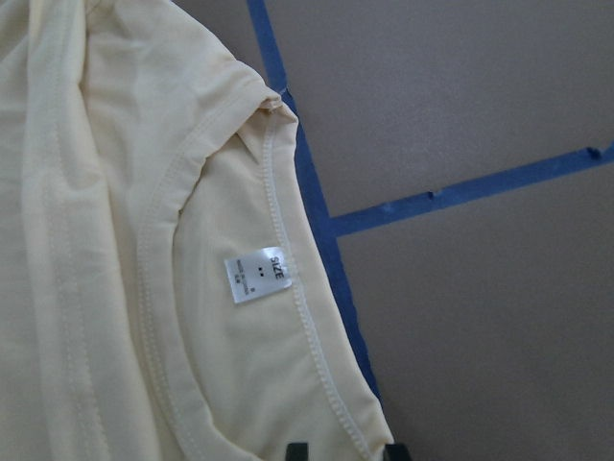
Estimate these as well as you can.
The distance from the camera to the spot at pixel (300, 23) minus the distance to the spot at pixel (183, 380) comes out to 8.5 cm.
The distance from the camera to the spot at pixel (296, 249) comes out to 18.6 cm.
The spot at pixel (91, 392) lies at roughly 16.5 cm from the camera.
The distance from the camera to the spot at pixel (350, 230) is 19.8 cm.
The spot at pixel (105, 81) is at a depth of 23.5 cm.
The spot at pixel (436, 122) appears at a camera distance of 21.5 cm.
